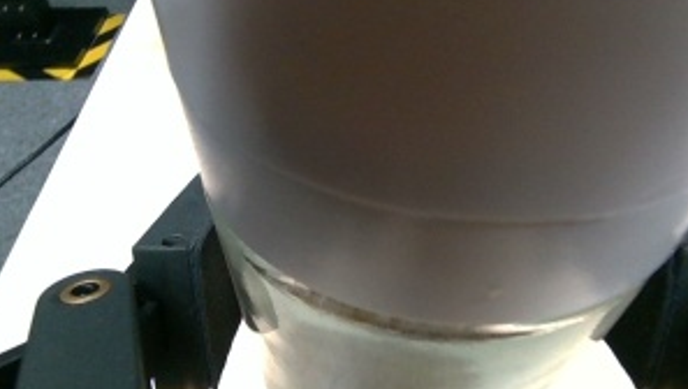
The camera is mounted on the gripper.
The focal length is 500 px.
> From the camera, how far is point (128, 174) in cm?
23.2 cm
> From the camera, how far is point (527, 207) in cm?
4.6 cm
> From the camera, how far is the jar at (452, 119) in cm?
4.1 cm
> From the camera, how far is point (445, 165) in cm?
4.4 cm
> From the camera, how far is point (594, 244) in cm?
5.2 cm
